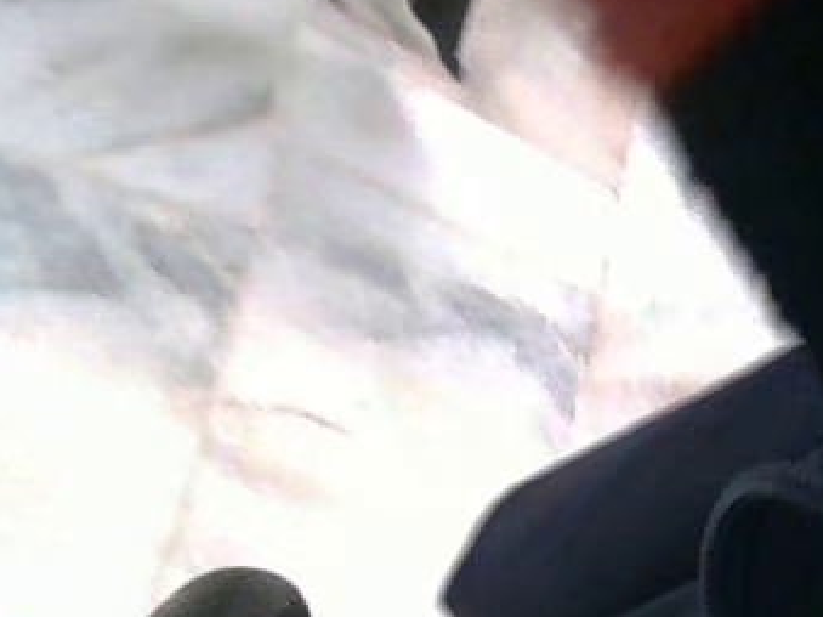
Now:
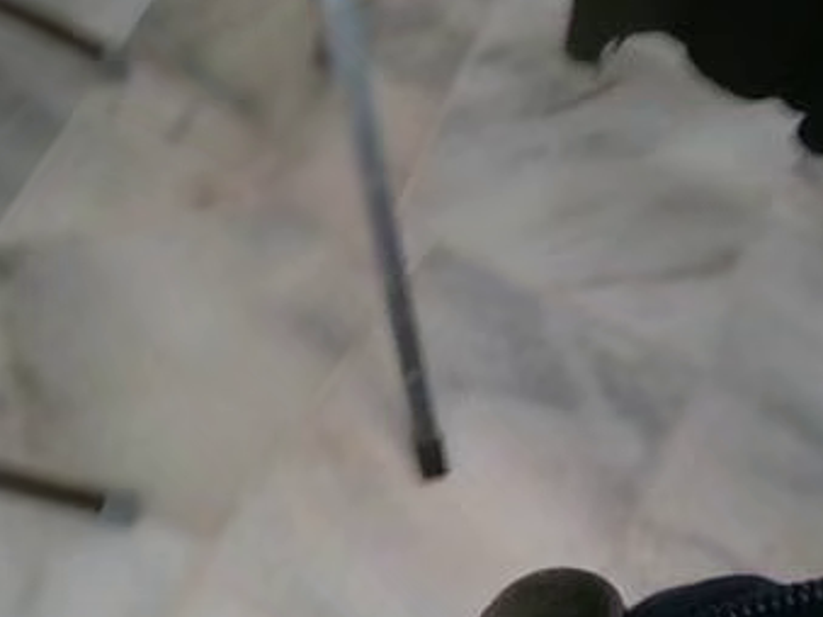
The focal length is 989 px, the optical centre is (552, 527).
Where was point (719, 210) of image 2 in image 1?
[242, 48]
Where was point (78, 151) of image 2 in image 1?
out of view
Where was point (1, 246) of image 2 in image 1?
out of view
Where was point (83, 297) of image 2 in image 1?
out of view
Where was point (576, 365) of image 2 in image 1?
[112, 243]
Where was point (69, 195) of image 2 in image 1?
out of view
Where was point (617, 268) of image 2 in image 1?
[137, 126]
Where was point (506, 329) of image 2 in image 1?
[17, 212]
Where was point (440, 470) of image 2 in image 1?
out of view
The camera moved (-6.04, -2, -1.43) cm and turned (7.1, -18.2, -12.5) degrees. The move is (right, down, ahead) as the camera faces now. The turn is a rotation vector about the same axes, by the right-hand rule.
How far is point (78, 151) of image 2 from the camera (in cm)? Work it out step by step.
In image 1: out of view, so can't triangulate
Depth by eye ~ 87.4 cm
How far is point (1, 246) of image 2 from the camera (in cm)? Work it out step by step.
In image 1: out of view, so can't triangulate
Depth by eye ~ 83.7 cm
